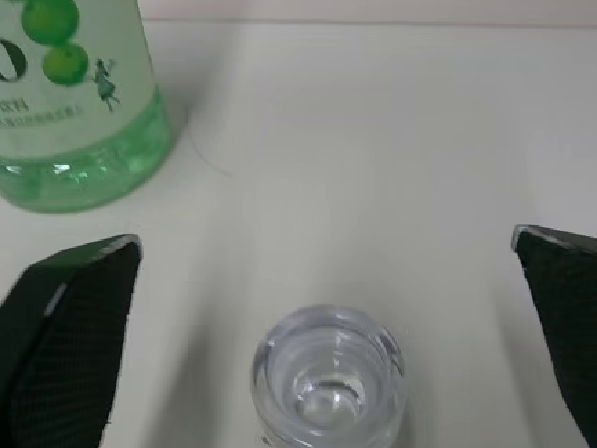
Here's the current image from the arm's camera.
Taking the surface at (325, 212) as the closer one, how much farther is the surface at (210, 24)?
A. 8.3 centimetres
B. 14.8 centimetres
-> A
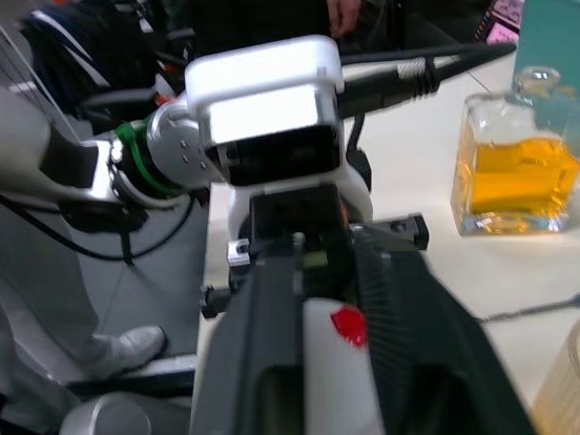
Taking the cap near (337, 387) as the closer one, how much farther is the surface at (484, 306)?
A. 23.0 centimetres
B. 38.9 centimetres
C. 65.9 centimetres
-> A
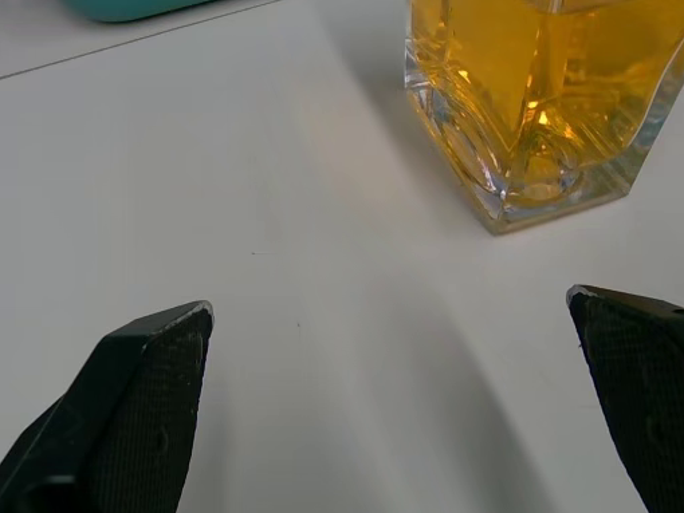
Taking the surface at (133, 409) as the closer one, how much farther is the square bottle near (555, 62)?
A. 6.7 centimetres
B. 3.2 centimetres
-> A
